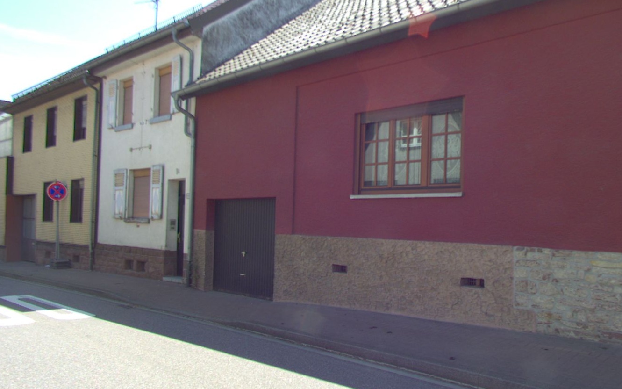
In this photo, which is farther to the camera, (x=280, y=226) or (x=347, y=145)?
(x=280, y=226)

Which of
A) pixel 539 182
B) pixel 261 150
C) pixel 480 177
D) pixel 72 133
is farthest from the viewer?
pixel 72 133

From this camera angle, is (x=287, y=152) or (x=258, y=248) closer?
(x=287, y=152)

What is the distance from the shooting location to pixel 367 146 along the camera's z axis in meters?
8.51

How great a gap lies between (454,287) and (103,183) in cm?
1238

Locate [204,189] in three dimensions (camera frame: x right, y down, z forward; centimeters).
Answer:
(-252, -12, 1148)

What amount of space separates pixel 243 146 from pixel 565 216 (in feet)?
22.5

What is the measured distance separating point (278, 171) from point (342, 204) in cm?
184

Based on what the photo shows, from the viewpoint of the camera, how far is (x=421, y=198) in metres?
7.34

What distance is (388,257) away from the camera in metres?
7.68

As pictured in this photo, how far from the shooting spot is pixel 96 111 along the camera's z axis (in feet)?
51.8

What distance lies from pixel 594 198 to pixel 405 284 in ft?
10.1

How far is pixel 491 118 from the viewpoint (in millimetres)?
6610

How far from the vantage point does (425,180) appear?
7465mm

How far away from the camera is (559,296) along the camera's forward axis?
5.77 metres

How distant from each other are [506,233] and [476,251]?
0.51 m

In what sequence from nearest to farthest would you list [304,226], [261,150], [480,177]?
[480,177] → [304,226] → [261,150]

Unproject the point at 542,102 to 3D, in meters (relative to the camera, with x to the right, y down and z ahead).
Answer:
(3.15, -1.22, 6.11)

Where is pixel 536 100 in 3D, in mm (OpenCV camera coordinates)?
(3081, -1255, 6174)

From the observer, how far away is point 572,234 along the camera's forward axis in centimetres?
573

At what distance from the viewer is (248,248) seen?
10613 mm

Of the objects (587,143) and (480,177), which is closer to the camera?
(587,143)

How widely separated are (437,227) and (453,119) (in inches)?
70.3
